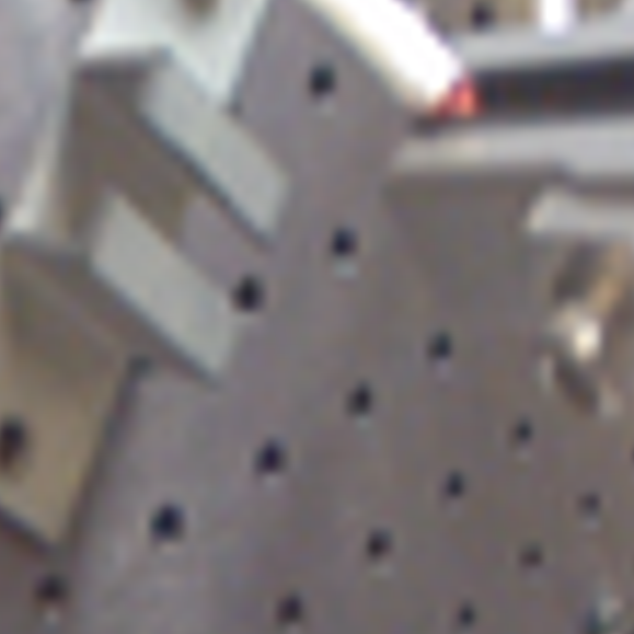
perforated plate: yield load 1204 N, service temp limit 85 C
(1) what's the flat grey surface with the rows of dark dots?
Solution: a perforated metal plate
(2) The point at (x=605, y=628): how much farther than the point at (x=40, y=409), in mm?
Solution: 123
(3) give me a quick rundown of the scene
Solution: Blurry view of a grey surface dotted with dark holes. Pale angular brackets or blocks sit on the left, and a bright white piece with a red tip is near the top. Light bars and a small shiny part are on the right.
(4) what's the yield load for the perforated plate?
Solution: 1204 N
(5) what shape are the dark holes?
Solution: They look round.
(6) I want to know how far the point at (x=328, y=74) is from the camera. (Unit: mm)
Solution: 236
(7) What distance is the grey fixture at (x=97, y=247) from the camera at, in mm?
Solution: 167
